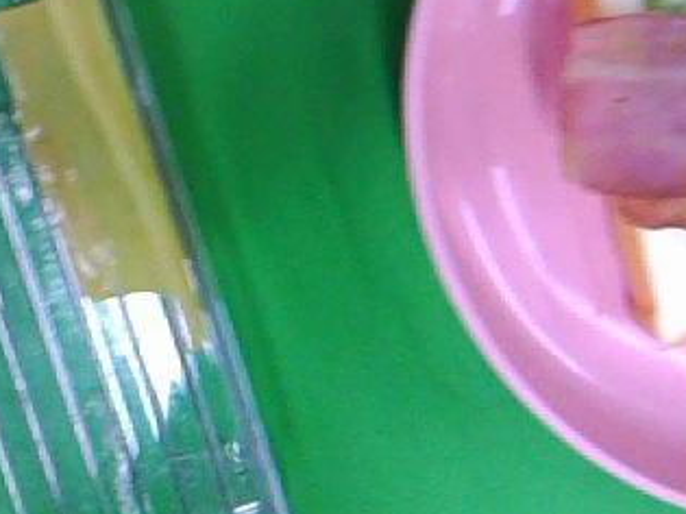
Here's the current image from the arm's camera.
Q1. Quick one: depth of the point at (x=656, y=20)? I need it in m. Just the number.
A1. 0.260

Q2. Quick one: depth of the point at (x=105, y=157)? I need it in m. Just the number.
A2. 0.278

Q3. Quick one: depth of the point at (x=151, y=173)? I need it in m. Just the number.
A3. 0.282

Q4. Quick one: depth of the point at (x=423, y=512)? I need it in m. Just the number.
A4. 0.316

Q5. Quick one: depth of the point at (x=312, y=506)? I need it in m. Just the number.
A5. 0.312

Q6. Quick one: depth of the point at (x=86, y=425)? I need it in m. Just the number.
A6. 0.297

